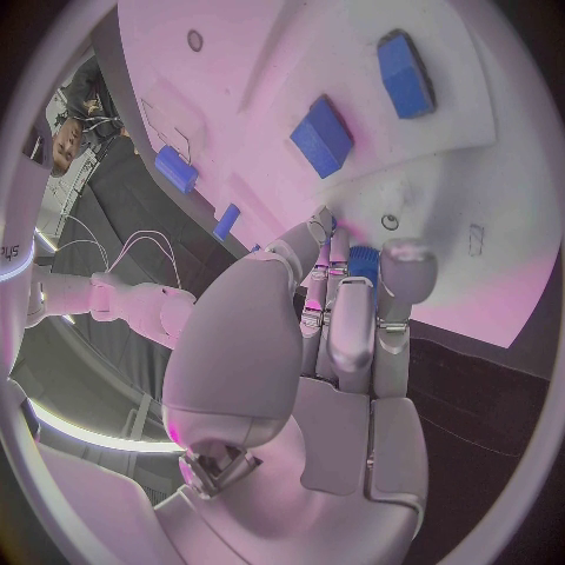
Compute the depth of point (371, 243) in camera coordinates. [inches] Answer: 4.4
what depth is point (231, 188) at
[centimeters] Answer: 15.4
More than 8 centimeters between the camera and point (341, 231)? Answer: yes
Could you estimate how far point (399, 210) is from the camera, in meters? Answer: 0.074
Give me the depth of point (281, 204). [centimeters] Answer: 14.4
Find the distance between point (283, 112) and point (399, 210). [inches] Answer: 3.0
